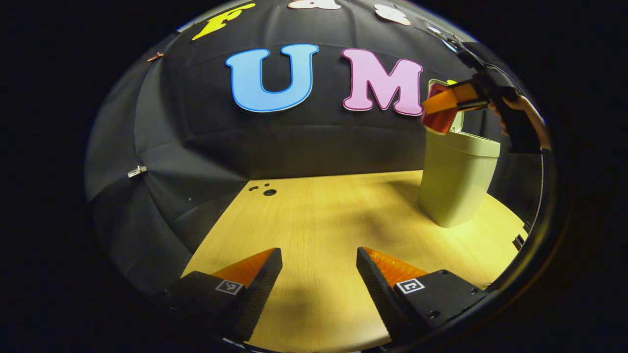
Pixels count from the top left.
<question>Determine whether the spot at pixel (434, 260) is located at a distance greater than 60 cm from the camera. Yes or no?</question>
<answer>no</answer>
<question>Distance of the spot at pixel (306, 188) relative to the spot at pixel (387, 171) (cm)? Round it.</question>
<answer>Straight line: 39 cm.</answer>
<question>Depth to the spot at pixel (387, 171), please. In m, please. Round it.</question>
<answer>It's 0.69 m away.</answer>
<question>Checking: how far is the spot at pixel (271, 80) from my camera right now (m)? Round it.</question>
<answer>Close to 0.43 m.</answer>
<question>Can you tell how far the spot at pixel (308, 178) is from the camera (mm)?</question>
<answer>It's 692 mm away.</answer>
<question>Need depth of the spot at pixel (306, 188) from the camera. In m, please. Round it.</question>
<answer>0.60 m from the camera.</answer>
